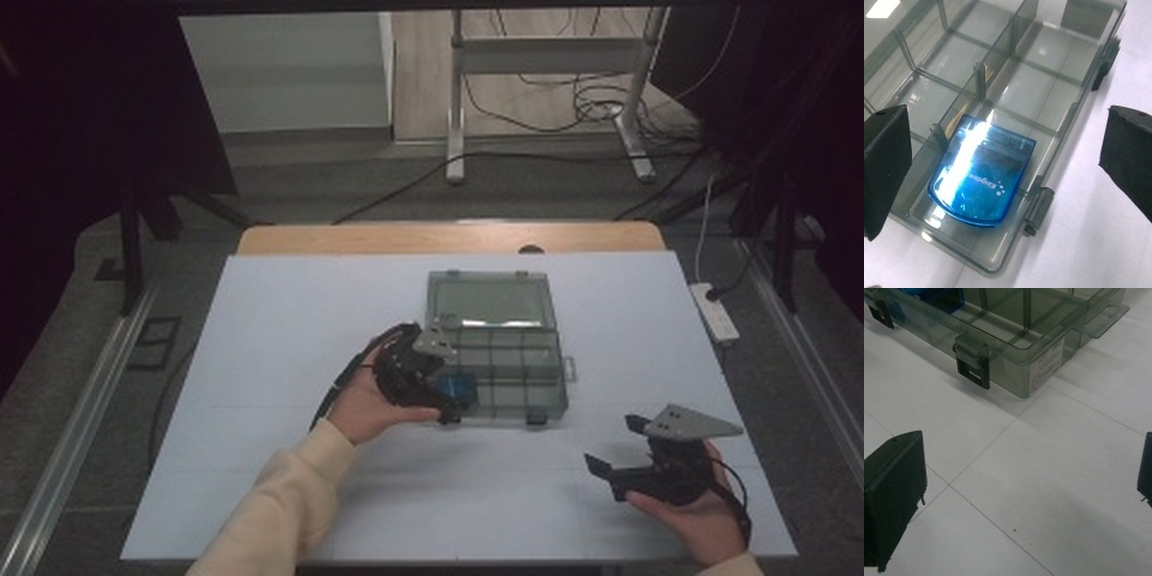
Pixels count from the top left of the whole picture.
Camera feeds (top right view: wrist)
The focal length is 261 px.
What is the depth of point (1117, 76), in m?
0.207
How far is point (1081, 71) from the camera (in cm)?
20.7
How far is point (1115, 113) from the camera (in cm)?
9.8
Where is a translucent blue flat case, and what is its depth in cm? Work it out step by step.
Pixel: (982, 174)
Endpoints: (958, 220), (999, 127)
Size in the image = sqrt((999 - 958)**2 + (220 - 127)**2) = 102 px
Physical size ~ 6.4 cm
Distance from the camera = focal length * physical size / size in the image = 261 * 6.4 / 102 = 16.4 cm
